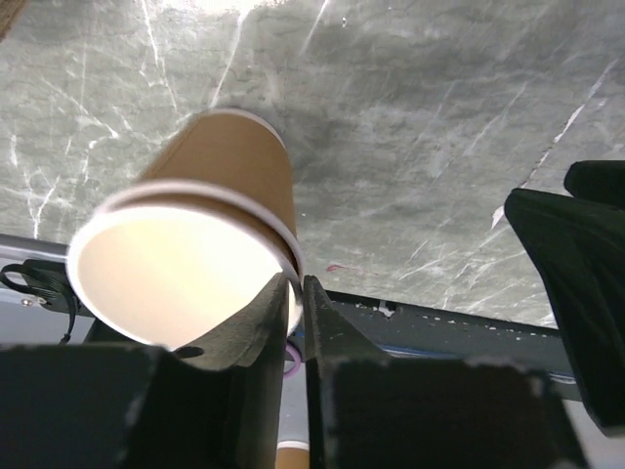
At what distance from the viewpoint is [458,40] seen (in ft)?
0.564

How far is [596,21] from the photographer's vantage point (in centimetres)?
16.2

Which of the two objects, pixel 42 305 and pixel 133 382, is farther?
pixel 42 305

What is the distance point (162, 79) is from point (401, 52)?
121mm

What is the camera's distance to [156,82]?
0.652ft

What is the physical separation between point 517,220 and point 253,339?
0.105m

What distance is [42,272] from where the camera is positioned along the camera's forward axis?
0.319 metres

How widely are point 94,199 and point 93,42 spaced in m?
0.115

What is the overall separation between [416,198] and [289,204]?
0.100 metres

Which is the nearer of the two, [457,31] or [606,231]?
[606,231]

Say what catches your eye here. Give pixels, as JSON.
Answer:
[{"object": "lidless paper cup", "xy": [186, 264]}]

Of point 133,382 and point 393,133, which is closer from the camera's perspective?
point 133,382

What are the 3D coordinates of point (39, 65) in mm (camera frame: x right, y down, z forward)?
(-142, -89, 197)

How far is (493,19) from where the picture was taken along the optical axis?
16.4 centimetres

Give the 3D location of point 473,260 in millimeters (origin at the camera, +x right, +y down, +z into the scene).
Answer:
(118, 17, 279)

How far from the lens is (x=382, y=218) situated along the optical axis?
256mm

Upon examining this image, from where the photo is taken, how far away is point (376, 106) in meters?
0.198

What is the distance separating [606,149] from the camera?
20.5cm
